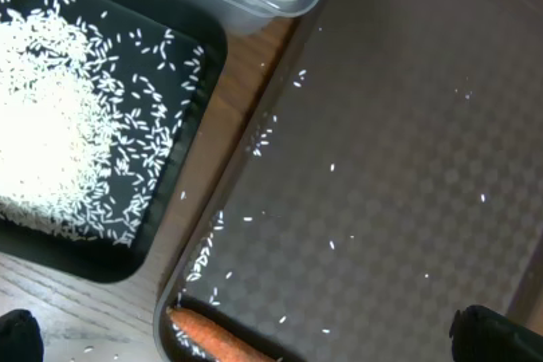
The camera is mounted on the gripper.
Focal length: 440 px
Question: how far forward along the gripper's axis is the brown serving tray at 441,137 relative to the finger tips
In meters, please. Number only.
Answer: 0.269

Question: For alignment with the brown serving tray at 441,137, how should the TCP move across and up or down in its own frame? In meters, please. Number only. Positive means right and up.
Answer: (+0.166, -0.057)

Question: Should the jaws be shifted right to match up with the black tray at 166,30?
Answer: No.

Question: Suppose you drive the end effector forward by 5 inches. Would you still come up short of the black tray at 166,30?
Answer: Yes.

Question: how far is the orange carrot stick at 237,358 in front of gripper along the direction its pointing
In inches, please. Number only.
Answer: 6.3

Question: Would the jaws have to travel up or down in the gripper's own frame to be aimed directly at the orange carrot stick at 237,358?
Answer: down

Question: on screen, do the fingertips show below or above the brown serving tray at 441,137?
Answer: Below.

